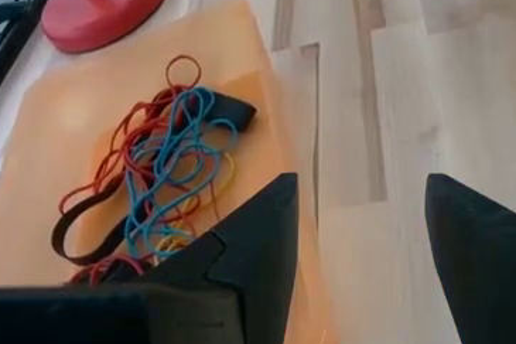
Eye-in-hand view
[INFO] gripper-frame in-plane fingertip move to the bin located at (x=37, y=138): left by 23 cm, down by 8 cm
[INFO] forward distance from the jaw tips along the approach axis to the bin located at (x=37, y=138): 22 cm
